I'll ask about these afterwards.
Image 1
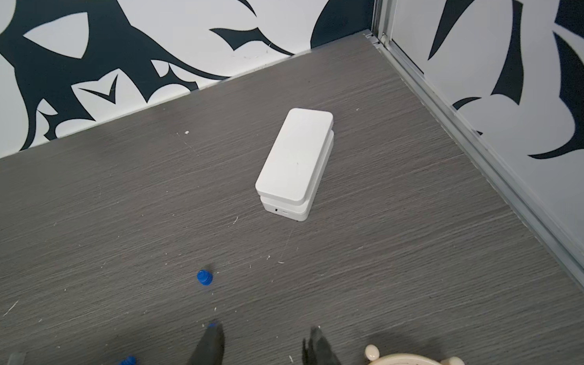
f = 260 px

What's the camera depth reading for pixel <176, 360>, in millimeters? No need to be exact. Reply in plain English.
289 millimeters, roughly.
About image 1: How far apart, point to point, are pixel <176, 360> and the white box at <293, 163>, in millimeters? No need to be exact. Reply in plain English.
It comes to 258 millimeters.
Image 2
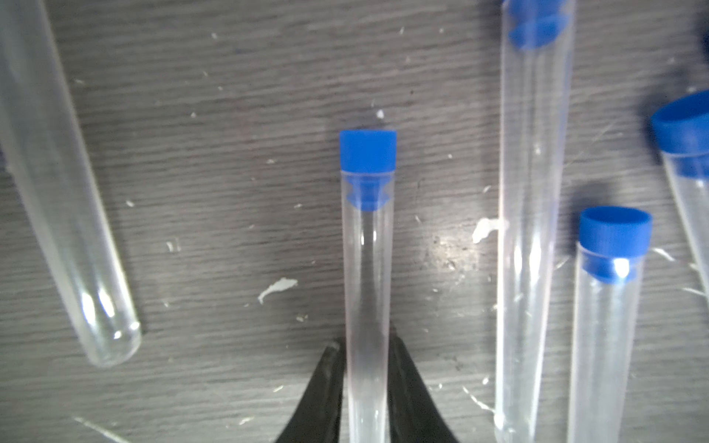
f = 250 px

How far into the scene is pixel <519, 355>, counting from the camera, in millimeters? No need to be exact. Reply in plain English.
95 millimeters from the camera.
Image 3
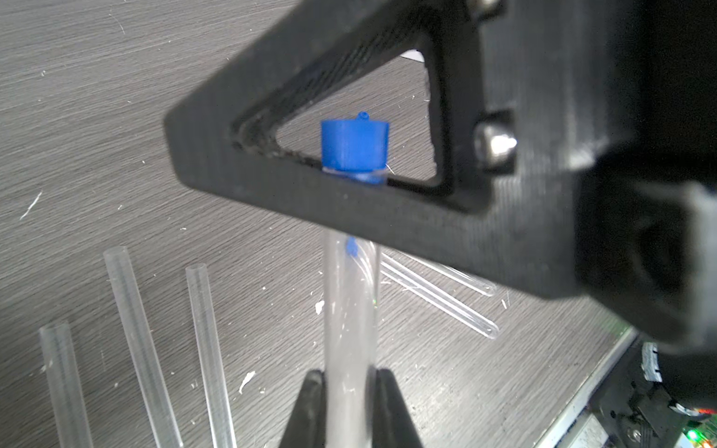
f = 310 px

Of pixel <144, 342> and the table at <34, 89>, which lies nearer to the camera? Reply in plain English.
Pixel <144, 342> is closer to the camera.
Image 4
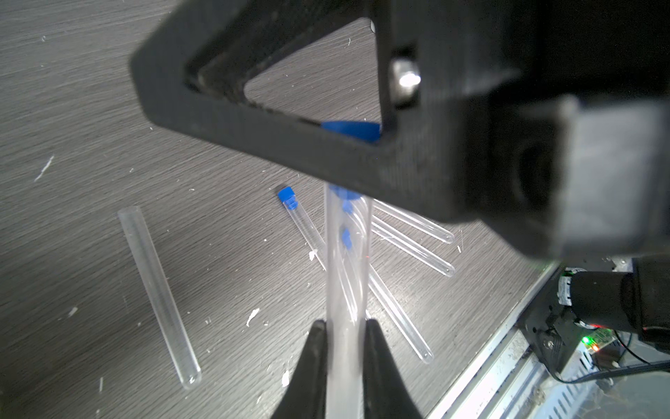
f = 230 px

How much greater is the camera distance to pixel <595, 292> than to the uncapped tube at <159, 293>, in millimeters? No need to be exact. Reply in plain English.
by 80 millimeters
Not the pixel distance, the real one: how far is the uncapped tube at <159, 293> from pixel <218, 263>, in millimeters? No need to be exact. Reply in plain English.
That's roughly 48 millimeters.
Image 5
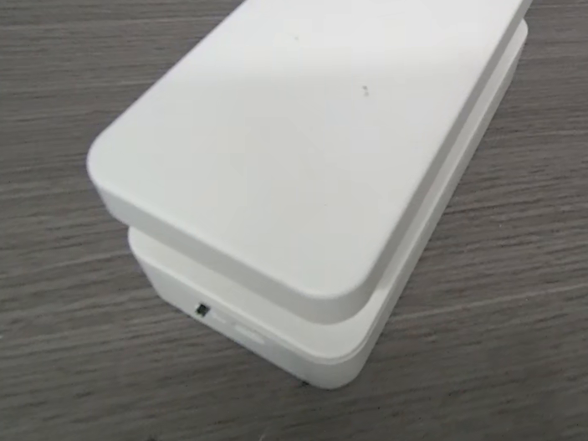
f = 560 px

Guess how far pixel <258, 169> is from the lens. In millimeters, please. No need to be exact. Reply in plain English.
132 millimeters from the camera.
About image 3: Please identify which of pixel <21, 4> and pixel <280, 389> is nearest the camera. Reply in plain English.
Pixel <280, 389> is nearer.
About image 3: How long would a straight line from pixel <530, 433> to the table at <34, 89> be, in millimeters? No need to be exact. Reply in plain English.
Roughly 529 millimeters.
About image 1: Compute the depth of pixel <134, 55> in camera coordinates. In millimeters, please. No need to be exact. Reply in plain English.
It's roughly 498 millimeters from the lens.
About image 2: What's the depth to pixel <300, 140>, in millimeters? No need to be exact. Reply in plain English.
73 millimeters from the camera.
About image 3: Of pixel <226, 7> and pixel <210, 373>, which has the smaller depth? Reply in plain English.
Pixel <210, 373> sits closer.
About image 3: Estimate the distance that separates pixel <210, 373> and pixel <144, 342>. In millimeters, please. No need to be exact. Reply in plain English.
The distance is about 53 millimeters.
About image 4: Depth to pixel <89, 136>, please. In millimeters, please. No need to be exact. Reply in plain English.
212 millimeters or so.
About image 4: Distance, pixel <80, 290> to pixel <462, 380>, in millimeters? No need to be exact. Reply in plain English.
366 millimeters or so.
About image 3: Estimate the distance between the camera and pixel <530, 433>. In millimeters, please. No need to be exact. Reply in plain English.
Pixel <530, 433> sits about 289 millimeters away.
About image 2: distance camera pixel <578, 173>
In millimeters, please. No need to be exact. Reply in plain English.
Its depth is about 77 millimeters.
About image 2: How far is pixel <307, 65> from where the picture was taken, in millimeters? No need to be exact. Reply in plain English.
68 millimeters or so.
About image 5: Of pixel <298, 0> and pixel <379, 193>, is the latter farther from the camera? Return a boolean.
False
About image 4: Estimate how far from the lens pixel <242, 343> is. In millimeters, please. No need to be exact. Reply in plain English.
It's roughly 207 millimeters from the lens.
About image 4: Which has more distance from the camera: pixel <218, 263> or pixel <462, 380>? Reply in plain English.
Pixel <462, 380> is further away.
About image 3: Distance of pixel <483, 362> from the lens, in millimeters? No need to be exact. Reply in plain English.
The depth is 298 millimeters.
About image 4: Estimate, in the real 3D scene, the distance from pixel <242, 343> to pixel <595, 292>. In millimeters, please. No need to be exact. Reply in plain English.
Looks like 396 millimeters.
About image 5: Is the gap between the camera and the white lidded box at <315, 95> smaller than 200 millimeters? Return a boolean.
True
